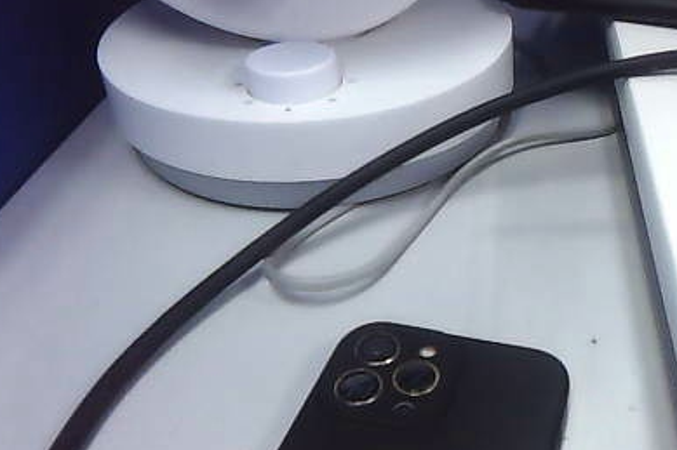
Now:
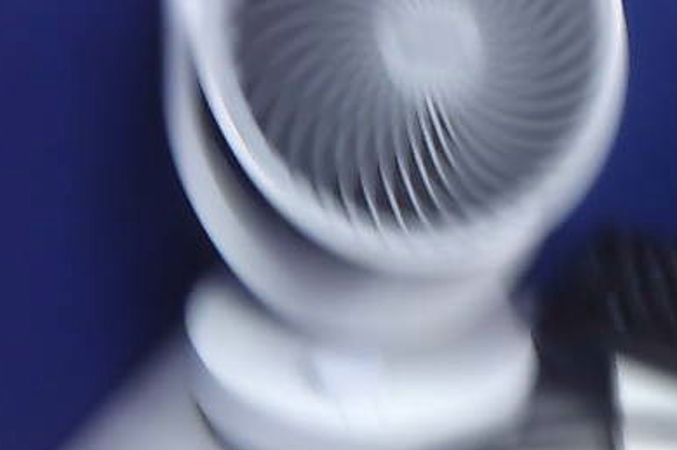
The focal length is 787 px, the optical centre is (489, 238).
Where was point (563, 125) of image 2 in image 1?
out of view
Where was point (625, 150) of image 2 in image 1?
out of view
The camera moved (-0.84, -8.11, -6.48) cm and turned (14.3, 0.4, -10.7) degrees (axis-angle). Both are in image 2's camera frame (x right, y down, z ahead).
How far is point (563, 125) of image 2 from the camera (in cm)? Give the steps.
Same point in image 1: out of view, so can't triangulate
Estimated depth ≈ 36.0 cm
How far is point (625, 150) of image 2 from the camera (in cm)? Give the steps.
Same point in image 1: out of view, so can't triangulate
Estimated depth ≈ 55.1 cm
